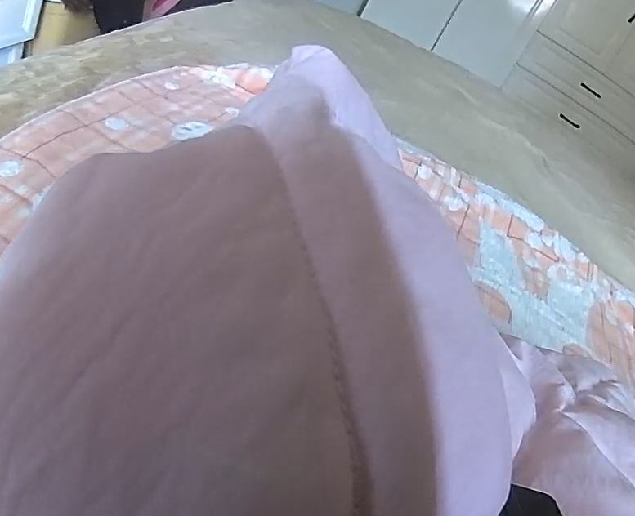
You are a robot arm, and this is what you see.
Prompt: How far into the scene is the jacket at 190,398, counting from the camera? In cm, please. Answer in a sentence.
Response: The jacket at 190,398 has a depth from the camera of 6 centimetres.

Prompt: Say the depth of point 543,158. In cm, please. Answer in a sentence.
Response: Point 543,158 sits 106 centimetres from the camera.

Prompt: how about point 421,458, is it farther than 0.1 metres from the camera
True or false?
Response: false

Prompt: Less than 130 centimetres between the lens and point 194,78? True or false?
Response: true

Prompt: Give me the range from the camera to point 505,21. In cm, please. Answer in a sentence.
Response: Point 505,21 lies at roughly 215 centimetres from the camera.

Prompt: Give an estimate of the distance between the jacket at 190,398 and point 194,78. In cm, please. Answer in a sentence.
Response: The estimated distance from point 194,78 to the jacket at 190,398 is 60 centimetres.

